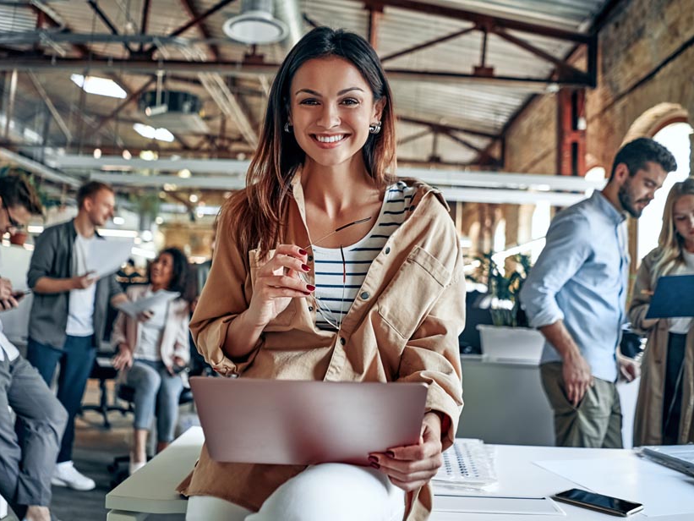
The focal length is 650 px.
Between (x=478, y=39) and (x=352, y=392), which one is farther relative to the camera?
(x=478, y=39)

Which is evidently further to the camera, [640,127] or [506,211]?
[506,211]

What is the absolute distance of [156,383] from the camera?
4.07 m

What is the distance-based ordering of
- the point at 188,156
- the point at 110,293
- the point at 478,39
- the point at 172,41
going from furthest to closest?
the point at 188,156
the point at 478,39
the point at 172,41
the point at 110,293

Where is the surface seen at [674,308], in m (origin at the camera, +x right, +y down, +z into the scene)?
(1.24, 0.18, 2.48)

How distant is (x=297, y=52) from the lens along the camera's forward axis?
4.50 feet

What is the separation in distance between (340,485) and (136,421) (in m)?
3.26

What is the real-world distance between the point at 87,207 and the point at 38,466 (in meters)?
1.64

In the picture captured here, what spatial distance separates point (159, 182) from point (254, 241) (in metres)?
6.18

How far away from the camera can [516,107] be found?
10.4 metres

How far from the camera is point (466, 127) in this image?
11.8 metres

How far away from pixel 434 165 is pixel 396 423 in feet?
42.1

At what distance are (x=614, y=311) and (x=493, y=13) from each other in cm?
577

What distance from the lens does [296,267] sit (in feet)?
3.79

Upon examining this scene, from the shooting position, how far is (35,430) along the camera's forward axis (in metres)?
2.88

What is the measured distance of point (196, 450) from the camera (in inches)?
64.4

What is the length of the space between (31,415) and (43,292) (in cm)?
96

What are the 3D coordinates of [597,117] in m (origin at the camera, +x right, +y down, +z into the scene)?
(2.97, -1.70, 7.80)

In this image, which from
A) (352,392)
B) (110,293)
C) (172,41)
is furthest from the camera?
(172,41)

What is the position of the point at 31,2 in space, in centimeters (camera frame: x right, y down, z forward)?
(-346, -282, 696)

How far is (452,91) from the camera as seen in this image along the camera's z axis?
977 centimetres

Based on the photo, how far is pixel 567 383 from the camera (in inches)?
96.2

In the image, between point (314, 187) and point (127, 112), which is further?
point (127, 112)
